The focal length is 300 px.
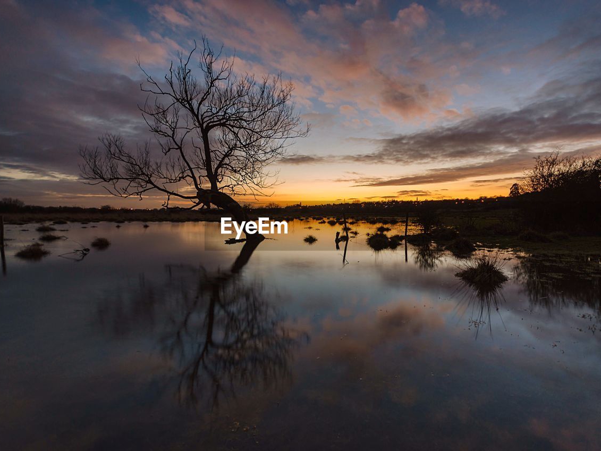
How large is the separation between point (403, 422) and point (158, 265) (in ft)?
47.3

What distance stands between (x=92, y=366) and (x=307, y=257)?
42.6ft

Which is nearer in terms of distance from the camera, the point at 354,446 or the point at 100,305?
the point at 354,446

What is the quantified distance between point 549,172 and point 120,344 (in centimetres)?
3305

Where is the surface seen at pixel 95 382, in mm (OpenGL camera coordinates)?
(-3062, -2349, -4552)

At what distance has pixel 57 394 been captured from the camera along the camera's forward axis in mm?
4239

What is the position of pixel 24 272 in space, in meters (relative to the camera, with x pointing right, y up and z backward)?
(-11.62, -1.97, -12.88)

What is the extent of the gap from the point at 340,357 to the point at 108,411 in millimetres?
3475

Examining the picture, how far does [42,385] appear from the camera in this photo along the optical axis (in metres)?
4.50

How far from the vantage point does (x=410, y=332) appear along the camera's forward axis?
253 inches

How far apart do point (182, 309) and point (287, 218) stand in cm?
6398

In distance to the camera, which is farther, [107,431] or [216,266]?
[216,266]

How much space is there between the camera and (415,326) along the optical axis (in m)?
6.74

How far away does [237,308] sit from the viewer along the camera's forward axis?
8.28 m

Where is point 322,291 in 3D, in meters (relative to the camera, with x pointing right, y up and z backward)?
(0.73, -2.22, -9.99)

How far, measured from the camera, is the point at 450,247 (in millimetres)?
19204

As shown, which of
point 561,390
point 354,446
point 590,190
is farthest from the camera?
point 590,190

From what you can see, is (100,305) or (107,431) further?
(100,305)

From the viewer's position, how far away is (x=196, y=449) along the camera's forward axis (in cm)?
317

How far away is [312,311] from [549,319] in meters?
5.65

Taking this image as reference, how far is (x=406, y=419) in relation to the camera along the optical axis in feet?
11.9

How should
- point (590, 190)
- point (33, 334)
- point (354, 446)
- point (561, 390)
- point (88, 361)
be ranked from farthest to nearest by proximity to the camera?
point (590, 190)
point (33, 334)
point (88, 361)
point (561, 390)
point (354, 446)

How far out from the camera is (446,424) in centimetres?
357
